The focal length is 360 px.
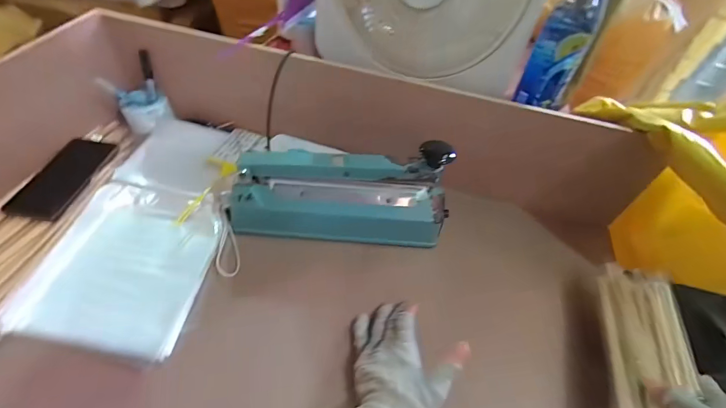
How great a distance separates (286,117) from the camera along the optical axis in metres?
0.682

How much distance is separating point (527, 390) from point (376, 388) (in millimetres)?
242

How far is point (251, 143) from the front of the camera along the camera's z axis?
0.636 meters

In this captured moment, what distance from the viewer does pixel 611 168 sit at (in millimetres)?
532

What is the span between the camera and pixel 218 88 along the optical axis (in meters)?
0.641

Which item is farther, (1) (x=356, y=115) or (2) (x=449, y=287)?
(1) (x=356, y=115)

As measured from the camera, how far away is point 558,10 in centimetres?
47.2

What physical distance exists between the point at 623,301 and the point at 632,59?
0.478 m

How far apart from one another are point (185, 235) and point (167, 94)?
288 mm

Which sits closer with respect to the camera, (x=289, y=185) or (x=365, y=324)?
(x=365, y=324)

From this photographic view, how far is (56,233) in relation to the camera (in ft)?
1.557

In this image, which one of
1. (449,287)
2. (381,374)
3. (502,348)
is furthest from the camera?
(449,287)

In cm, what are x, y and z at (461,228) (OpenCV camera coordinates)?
(15.9, 3.9, 58.7)

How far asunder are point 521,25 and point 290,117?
0.405 metres

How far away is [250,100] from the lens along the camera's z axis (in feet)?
2.127

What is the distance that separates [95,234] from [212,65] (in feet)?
1.076

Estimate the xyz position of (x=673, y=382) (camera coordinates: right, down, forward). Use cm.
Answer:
(32.4, 18.7, 37.9)

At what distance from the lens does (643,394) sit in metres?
0.383

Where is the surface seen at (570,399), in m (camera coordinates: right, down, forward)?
(0.257, 0.243, 0.447)

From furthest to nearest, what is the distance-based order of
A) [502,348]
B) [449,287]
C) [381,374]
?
1. [449,287]
2. [502,348]
3. [381,374]

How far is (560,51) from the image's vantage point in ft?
1.554

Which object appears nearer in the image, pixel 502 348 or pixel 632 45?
pixel 502 348

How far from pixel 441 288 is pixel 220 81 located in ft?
1.715
